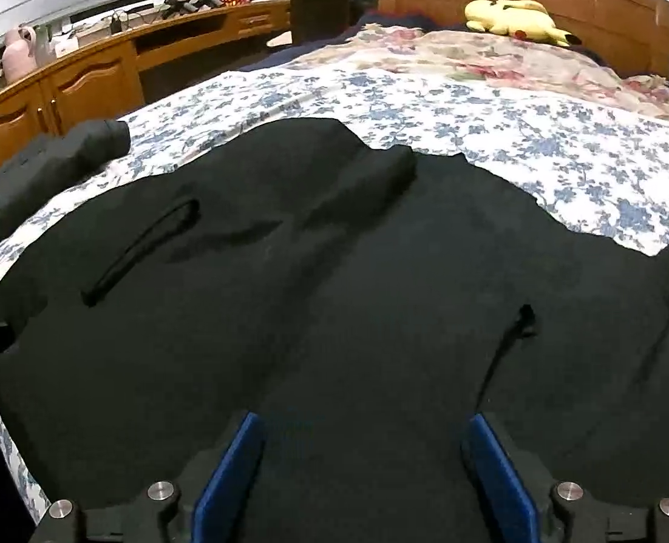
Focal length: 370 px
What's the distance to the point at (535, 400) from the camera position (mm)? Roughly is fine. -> 143 millimeters.
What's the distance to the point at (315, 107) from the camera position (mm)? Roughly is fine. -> 565 millimeters.
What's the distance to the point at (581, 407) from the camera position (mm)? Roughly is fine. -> 134 millimeters.
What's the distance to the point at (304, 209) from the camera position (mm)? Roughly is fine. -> 238 millimeters.
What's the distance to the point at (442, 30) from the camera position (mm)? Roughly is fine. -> 1327 millimeters.
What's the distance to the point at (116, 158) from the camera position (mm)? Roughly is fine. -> 488 millimeters.
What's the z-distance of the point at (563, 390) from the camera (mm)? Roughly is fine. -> 143 millimeters.
